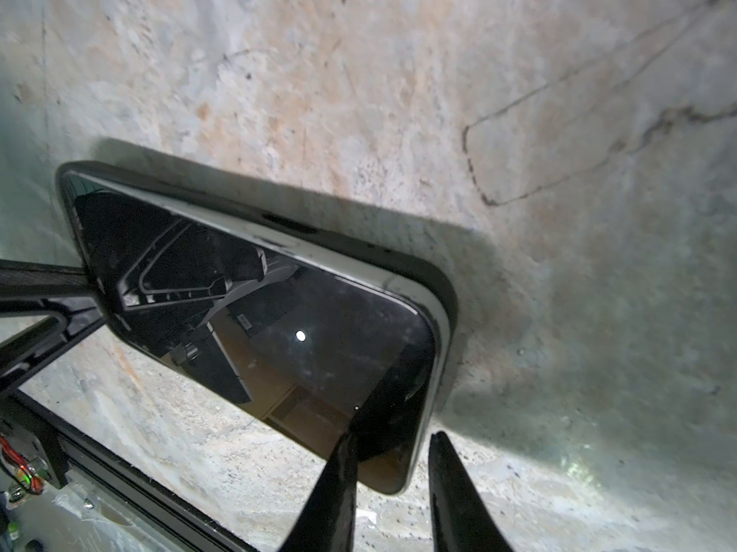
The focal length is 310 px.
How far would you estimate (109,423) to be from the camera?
8.72 inches

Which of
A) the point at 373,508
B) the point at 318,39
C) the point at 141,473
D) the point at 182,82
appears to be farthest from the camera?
the point at 141,473

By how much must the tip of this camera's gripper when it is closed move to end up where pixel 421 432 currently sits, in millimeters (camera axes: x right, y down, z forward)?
(9, -7, -5)

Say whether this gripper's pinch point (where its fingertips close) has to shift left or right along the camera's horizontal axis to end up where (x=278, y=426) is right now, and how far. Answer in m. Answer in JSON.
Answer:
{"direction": "left", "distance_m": 0.040}

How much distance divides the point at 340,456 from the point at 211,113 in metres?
0.10

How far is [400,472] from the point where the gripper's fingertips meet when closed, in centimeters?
0.9

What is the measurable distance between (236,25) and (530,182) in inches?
3.30

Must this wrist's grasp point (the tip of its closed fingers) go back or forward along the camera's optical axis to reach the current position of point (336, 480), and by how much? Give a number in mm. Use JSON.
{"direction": "back", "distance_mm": 20}

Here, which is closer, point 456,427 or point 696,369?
point 696,369

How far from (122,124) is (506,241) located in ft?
0.44

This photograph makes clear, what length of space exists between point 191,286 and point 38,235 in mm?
120

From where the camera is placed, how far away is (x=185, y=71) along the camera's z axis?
96 mm

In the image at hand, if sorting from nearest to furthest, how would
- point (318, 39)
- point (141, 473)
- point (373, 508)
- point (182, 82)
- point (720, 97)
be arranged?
point (720, 97), point (318, 39), point (182, 82), point (373, 508), point (141, 473)

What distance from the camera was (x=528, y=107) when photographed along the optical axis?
0.06 meters

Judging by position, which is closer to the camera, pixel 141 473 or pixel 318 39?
pixel 318 39

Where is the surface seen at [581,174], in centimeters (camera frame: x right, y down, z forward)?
(4.5, -2.0, 6.2)

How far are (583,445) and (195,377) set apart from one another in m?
0.14

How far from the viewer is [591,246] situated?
0.07 meters

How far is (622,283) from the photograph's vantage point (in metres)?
0.07

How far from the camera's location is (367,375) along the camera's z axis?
91 millimetres

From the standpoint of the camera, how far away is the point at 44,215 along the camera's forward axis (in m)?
0.16

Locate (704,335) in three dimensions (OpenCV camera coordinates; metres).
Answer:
(0.073, 0.012, 0.062)

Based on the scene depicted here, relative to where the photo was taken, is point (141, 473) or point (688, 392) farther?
point (141, 473)

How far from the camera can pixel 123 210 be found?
4.39 inches

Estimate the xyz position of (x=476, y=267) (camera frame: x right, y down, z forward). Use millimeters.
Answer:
(28, -2, 79)

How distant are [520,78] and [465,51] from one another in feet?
0.04

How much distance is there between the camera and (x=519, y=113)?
63mm
